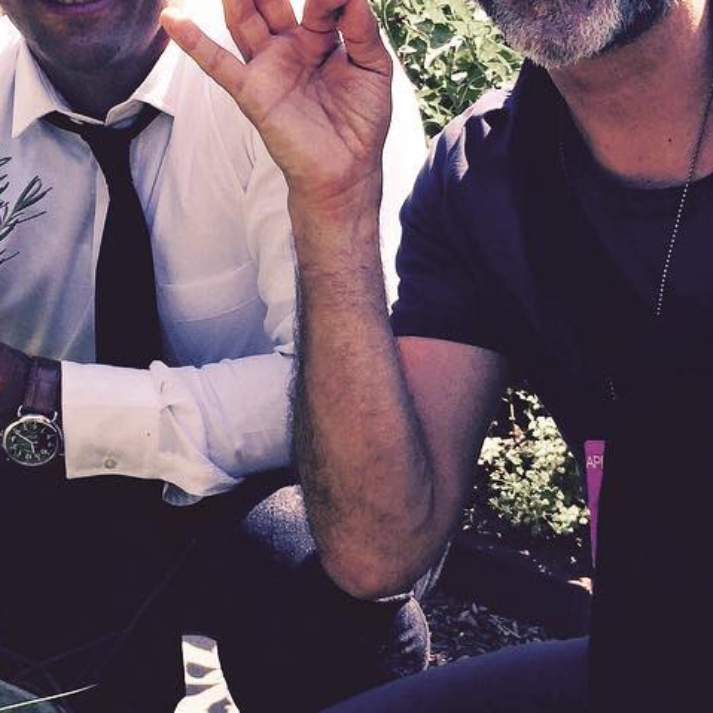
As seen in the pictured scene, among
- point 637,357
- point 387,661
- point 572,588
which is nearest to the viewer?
point 637,357

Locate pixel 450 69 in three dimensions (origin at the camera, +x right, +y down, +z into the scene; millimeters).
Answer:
(227, -691, 3764)

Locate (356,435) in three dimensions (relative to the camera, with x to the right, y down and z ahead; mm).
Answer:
(-1, 104, 2135)

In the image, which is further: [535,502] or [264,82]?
[535,502]

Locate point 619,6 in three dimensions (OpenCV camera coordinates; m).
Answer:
(0.34, -0.45, 2.02)

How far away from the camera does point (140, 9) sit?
2.55 m

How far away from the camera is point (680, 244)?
6.74 feet

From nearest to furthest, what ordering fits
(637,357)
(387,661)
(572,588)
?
1. (637,357)
2. (387,661)
3. (572,588)

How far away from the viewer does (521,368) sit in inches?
92.8

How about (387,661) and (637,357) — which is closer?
(637,357)

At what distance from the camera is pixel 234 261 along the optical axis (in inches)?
104

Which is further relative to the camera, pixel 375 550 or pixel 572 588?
pixel 572 588

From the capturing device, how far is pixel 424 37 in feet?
12.3

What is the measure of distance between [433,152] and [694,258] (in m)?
0.48

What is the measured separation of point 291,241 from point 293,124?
0.45 m

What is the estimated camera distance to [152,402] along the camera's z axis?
93.2 inches

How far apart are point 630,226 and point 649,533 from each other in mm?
400

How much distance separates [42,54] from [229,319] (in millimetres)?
549

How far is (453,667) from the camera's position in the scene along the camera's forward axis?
2.36m

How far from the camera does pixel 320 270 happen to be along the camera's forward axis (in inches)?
83.9

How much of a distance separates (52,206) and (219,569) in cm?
68

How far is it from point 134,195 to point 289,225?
280mm

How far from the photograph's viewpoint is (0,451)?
7.97 ft
